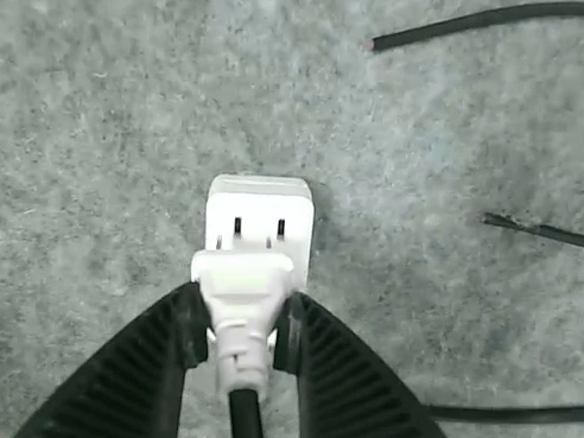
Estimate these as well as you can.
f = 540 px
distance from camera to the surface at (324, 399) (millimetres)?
approximately 96 mm
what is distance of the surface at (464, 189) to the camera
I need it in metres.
approximately 0.173 m
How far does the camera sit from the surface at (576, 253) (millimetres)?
approximately 185 mm
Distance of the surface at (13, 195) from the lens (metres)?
approximately 0.165 m
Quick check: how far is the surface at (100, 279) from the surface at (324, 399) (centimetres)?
approximately 10.9 cm
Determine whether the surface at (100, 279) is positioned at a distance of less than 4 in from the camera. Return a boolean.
false
